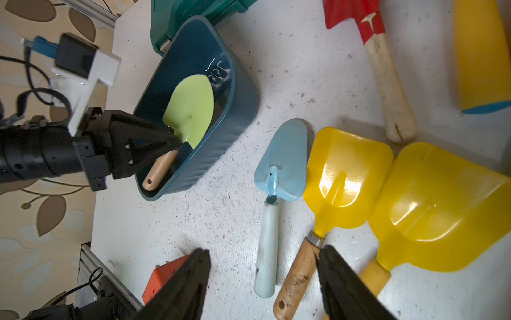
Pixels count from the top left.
**Imagine a barrier running down the left edge of the frame. Which would be nearer to it sideways, the pale-blue plastic trowel seen at x=281, y=171 or the yellow plastic scoop seen at x=440, y=216?**
The pale-blue plastic trowel

**If I put my fingers on the right side of the yellow plastic scoop seen at x=440, y=216, from the camera's view, are they between the yellow plastic scoop seen at x=440, y=216 and the pale-blue plastic trowel seen at x=281, y=171?**
No

**If the true camera distance of the pale-blue plastic trowel seen at x=281, y=171 were mistakenly recorded as the distance of the yellow plastic scoop seen at x=440, y=216, would the recorded value for the yellow plastic scoop seen at x=440, y=216 be too low or too high?**
Too high

